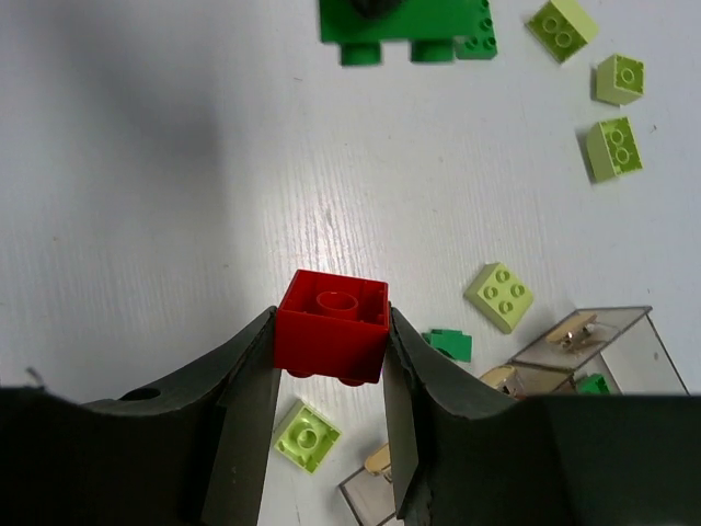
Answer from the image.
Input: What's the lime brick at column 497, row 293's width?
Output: 4.4 cm
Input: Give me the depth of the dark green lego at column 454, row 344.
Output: 30.4 cm
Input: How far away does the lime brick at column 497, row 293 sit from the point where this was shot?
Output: 31.1 cm
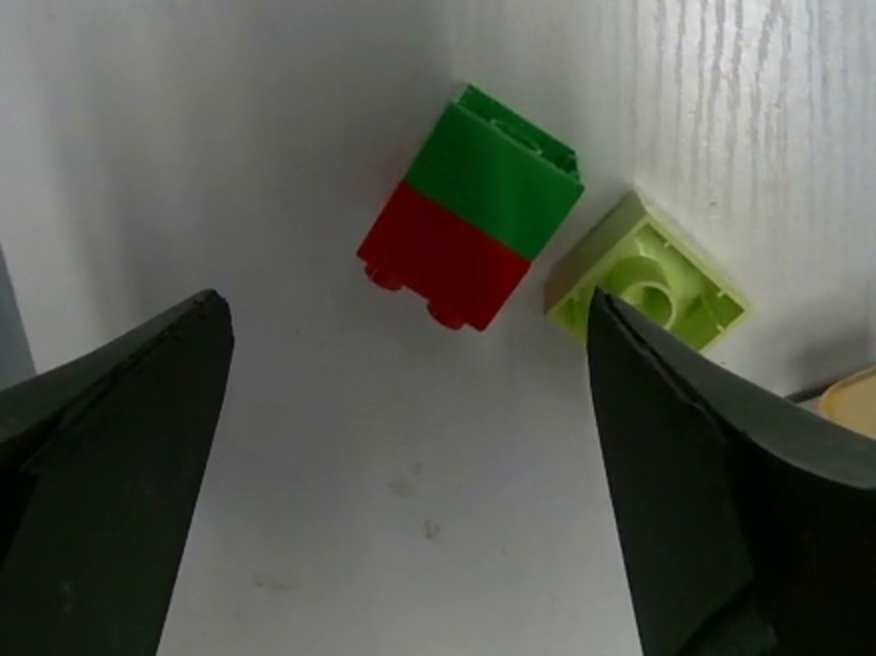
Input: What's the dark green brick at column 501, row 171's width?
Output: 3.1 cm
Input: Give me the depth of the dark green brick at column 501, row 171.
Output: 15.4 cm
